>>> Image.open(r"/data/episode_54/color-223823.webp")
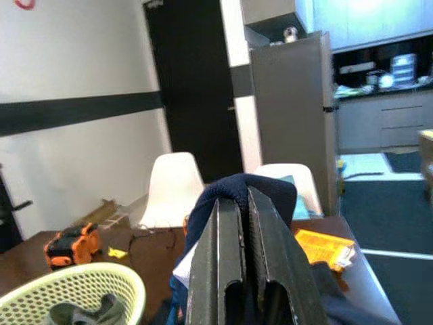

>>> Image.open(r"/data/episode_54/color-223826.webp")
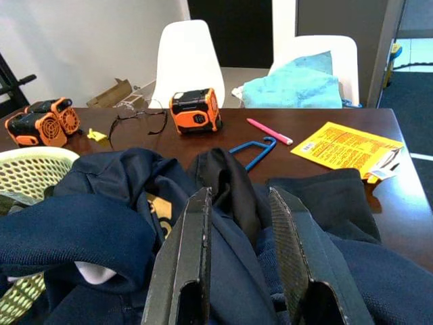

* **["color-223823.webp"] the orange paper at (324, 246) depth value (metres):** 0.623
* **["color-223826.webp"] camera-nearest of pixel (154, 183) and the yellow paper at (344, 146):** pixel (154, 183)
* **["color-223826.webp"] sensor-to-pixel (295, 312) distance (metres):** 0.072
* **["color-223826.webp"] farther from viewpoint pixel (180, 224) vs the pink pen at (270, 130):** pink pen at (270, 130)
